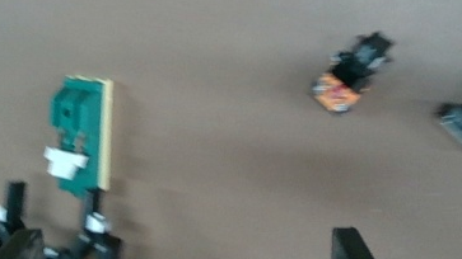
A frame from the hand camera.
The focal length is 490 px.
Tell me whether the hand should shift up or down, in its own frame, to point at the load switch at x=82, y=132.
Down.
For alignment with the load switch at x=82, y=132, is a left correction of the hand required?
Yep
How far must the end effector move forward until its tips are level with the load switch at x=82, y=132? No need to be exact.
About 31 cm.
